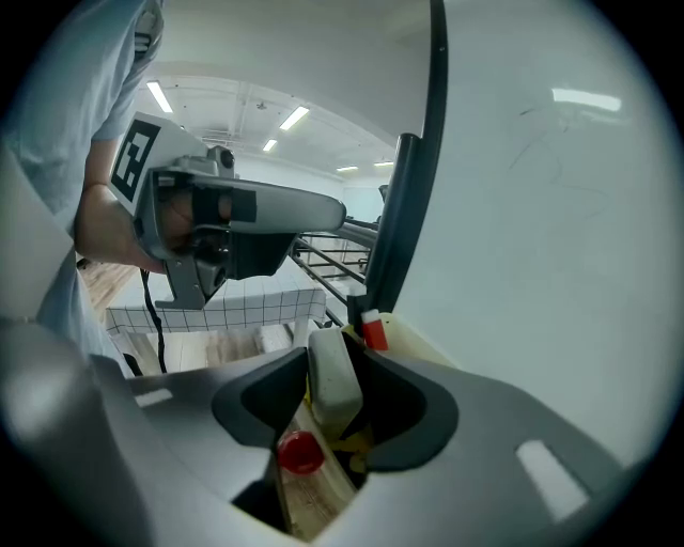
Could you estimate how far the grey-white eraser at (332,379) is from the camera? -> about 0.080 meters
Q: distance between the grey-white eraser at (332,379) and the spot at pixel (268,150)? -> about 5.967 meters
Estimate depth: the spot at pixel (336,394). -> about 0.074 meters
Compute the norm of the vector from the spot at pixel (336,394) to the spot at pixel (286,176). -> about 6.026 meters
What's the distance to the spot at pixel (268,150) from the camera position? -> about 4.039 meters
